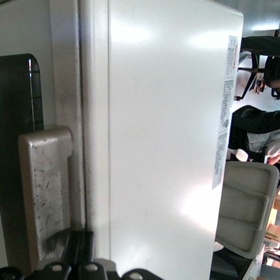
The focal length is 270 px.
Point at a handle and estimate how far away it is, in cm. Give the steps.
Position in the image: (46, 183)
Opposite edges: (24, 200), (69, 196)
Size in the image = √((69 − 24)² + (200 − 196)²) = 45 px
Physical size ≈ 2.5 cm
Depth = focal length × physical size ÷ size in the image = 270 × 2.5 ÷ 45 = 15.0 cm
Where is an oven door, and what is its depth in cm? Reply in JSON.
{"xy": [8, 150], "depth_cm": 21.8}
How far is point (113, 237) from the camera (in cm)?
17.0
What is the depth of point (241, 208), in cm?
122.9
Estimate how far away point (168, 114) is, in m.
0.186
